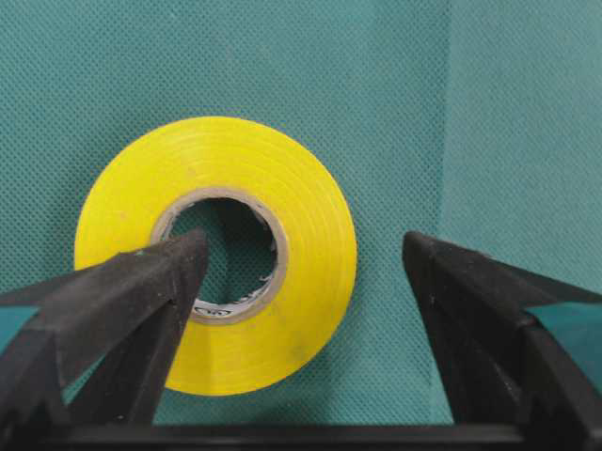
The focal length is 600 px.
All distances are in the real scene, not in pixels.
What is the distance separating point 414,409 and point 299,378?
36mm

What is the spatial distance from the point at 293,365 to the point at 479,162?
8.4cm

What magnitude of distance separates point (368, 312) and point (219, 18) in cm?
9.8

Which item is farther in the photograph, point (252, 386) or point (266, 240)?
point (266, 240)

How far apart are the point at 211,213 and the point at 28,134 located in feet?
0.189

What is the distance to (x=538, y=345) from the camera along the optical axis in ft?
0.296

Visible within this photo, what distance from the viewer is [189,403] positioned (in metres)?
0.176

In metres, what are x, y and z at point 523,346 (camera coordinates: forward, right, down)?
(0.094, 0.036, 0.020)

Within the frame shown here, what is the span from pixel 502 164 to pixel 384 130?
0.038 meters

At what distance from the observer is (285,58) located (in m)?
0.177

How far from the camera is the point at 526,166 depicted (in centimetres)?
18.1

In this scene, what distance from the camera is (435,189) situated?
18.0 cm

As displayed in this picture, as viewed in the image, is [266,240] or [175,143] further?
[266,240]

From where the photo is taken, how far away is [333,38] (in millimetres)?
177

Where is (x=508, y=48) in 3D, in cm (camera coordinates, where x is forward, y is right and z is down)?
(18.1, 6.6, -5.3)

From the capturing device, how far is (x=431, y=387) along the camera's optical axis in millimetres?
180

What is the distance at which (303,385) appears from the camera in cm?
17.8

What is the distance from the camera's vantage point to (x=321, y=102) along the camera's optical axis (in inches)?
6.99

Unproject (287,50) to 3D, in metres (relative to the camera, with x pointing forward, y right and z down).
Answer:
(0.177, -0.001, -0.051)

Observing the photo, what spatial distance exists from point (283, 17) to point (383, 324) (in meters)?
0.096

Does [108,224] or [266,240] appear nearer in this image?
[108,224]
